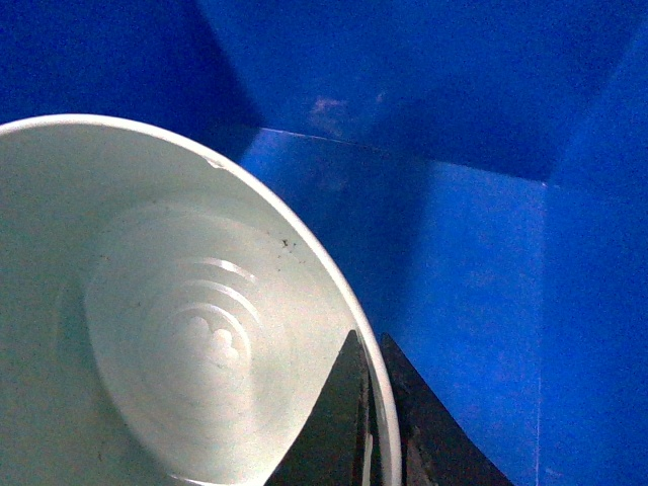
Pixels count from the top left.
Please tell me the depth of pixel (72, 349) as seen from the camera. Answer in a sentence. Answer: The estimated depth of pixel (72, 349) from the camera is 12.1 centimeters.
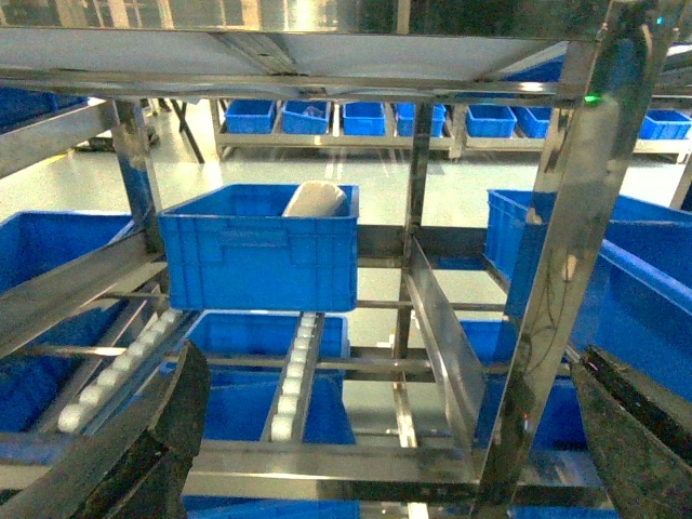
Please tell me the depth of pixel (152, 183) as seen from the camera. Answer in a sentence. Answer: The estimated depth of pixel (152, 183) from the camera is 104.2 centimeters.
